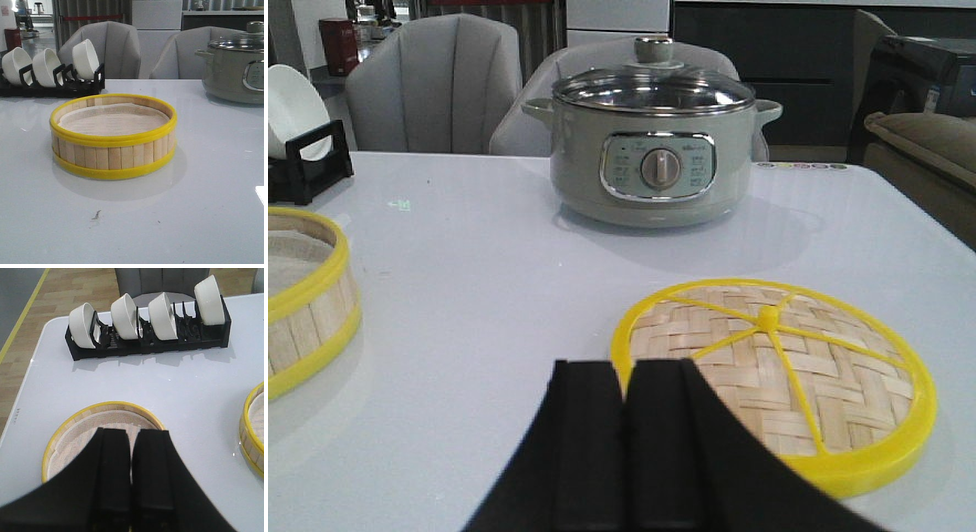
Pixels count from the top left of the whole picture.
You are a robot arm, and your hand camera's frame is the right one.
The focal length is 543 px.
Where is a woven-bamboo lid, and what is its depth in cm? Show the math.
Position in the image: (771, 379)
Endpoints: (647, 296), (925, 444)
Size in pixels = √((925 − 647)² + (444 − 296)²) = 315 px
True size ≈ 21.9 cm
Depth = focal length × true size / size in pixels = 543 × 21.9 / 315 = 37.8 cm
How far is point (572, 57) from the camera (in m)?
1.015
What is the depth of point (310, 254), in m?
0.482
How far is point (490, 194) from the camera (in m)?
0.726
